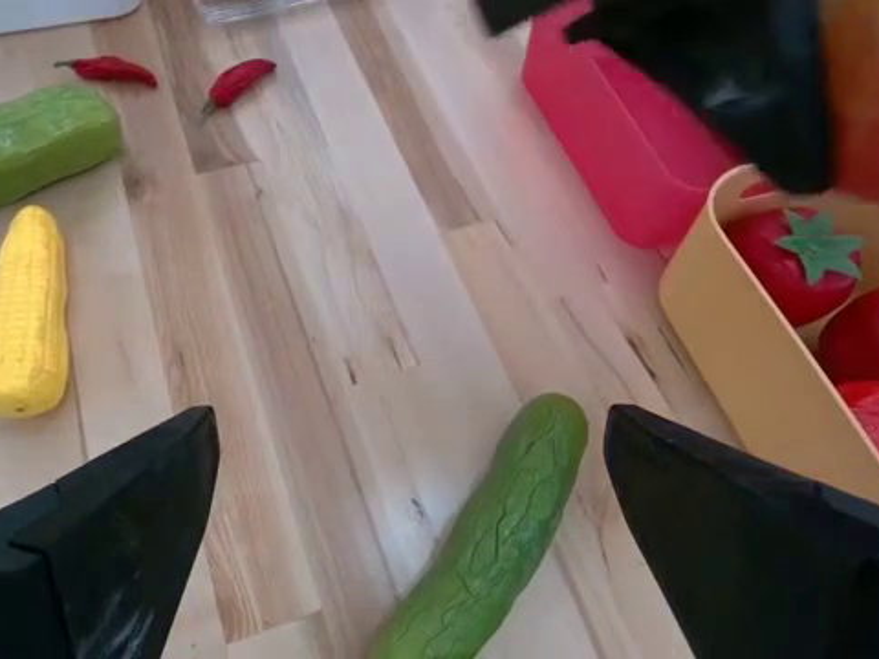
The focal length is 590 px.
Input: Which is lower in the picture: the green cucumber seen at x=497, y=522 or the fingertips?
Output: the green cucumber seen at x=497, y=522
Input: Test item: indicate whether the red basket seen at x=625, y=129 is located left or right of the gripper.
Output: right
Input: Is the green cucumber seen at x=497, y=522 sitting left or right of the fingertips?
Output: right
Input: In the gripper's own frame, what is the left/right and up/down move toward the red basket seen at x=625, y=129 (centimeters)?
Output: right 13.8, then up 4.7
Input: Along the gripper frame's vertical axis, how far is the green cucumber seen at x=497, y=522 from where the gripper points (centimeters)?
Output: down 10.7
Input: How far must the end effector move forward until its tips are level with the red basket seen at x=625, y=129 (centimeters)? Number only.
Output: 25.4
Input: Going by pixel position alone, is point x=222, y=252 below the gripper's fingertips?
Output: no
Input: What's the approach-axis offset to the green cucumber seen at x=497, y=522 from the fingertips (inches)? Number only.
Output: 4.3
